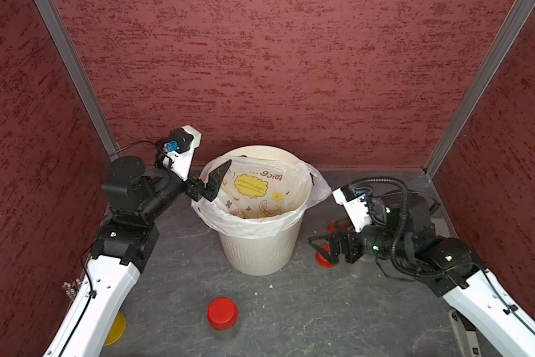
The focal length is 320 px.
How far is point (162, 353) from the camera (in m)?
0.82
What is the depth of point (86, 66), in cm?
95.7
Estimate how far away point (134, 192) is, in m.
0.49
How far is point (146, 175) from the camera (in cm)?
50.1
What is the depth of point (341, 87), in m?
1.00
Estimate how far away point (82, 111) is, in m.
1.02
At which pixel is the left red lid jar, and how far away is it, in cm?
(223, 313), 75.8 cm
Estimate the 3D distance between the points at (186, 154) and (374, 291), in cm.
68.7
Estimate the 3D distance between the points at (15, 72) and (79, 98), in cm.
26.2
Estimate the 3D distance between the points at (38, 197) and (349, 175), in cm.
99.3
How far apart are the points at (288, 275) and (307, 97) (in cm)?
55.3
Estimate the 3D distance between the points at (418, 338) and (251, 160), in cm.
64.8
